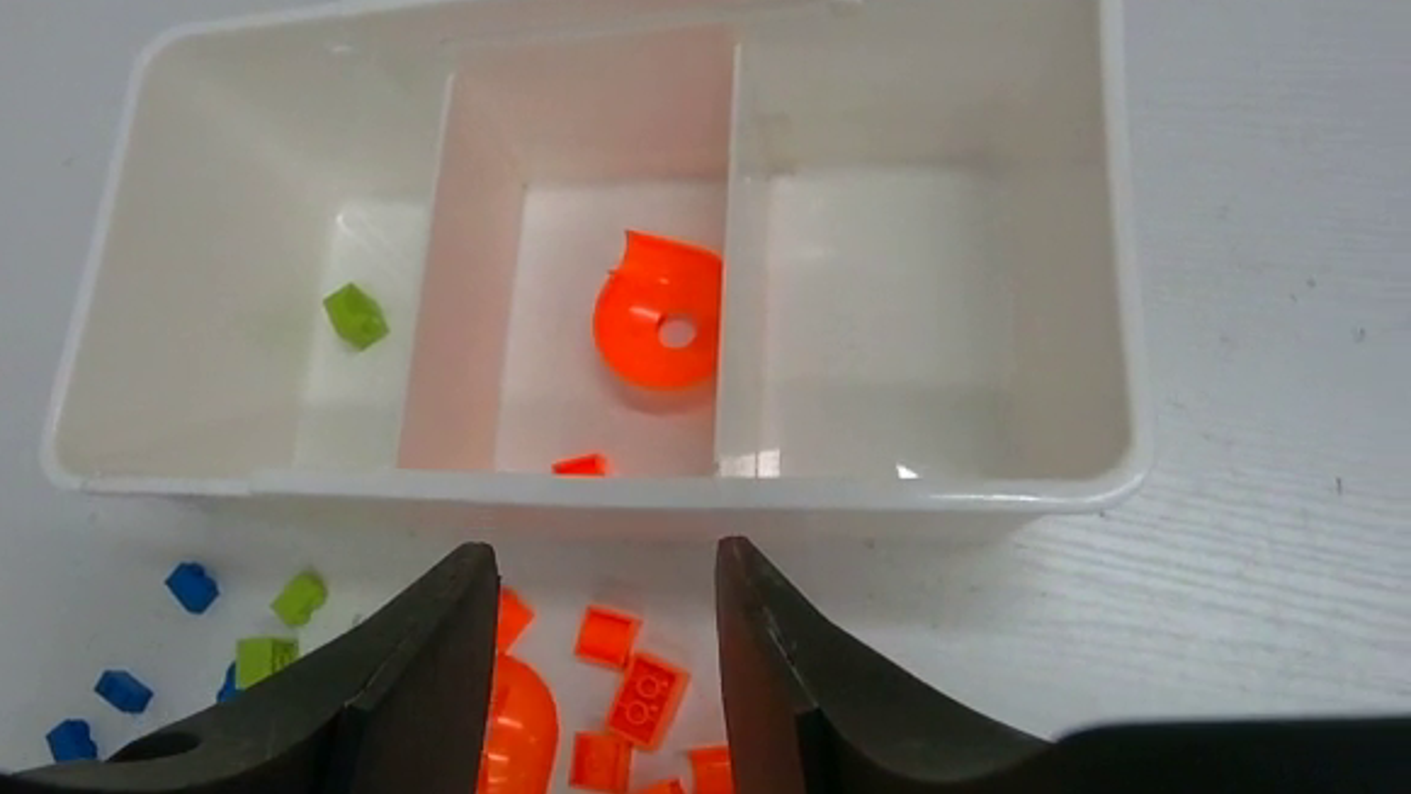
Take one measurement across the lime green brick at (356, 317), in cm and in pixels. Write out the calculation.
Real size: about 2.1 cm
Edge pixels: (341, 290), (371, 343)
Apparent size = sqrt((371 - 341)^2 + (343 - 290)^2) = 61 px
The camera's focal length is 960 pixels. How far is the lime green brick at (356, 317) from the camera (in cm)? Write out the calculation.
Depth = focal length * real size / apparent size = 960 * 2.1 / 61 = 33.0 cm
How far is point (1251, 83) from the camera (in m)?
0.291
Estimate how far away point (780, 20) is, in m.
0.252
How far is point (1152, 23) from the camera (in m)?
0.304
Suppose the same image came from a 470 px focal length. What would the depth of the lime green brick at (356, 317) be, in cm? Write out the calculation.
Depth = focal length * real size / apparent size = 470 * 2.1 / 61 = 16.2 cm
